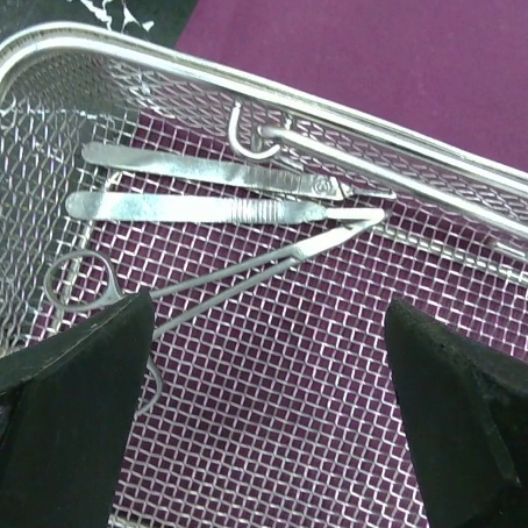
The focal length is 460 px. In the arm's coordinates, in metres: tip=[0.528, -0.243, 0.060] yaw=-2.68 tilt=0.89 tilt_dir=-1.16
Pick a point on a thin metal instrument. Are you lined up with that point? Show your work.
Thin metal instrument: pixel (159, 162)
Spot straight below the gripper: (262, 298)
Gap right in the image ≈ -0.042 m
Gap up in the image ≈ 0.055 m
Image right, in the arm's axes = (cos(yaw), sin(yaw)) = (cos(-2.68), sin(-2.68)) = (-0.895, -0.445)
Image up, in the arm's axes = (-sin(yaw), cos(yaw)) = (0.445, -0.895)
Move = gap right × image right + gap up × image up = -0.042 × (-0.895, -0.445) + 0.055 × (0.445, -0.895) = (0.062, -0.031) m
Goal = tip + move = (0.528, -0.243) + (0.062, -0.031) = (0.590, -0.274) m
Distance to move = √(0.062² + (-0.031)²) = 0.069 m
Lined up (within 0.02 m)? 0.069 ≥ 0.02, so no
